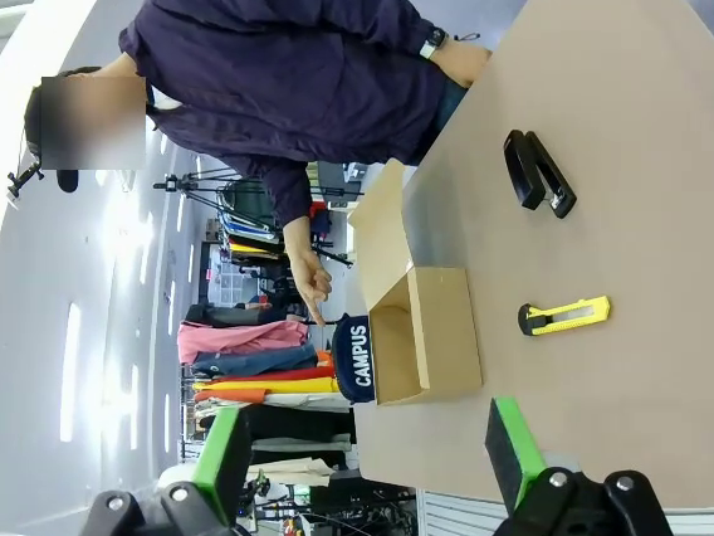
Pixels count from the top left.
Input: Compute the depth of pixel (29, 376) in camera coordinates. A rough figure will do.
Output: 240 cm
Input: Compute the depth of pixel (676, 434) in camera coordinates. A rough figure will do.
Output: 29 cm
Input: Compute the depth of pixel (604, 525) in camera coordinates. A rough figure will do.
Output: 8 cm
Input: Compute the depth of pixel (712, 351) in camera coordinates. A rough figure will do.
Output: 27 cm
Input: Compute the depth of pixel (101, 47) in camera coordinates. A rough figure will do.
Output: 306 cm
